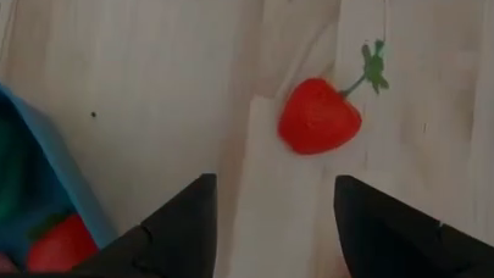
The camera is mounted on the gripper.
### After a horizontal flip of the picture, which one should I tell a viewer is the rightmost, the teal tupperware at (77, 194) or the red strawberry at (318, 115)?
the teal tupperware

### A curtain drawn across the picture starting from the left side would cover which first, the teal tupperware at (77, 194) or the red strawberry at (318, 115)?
the teal tupperware

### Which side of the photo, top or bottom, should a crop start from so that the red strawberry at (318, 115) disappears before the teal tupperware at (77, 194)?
top

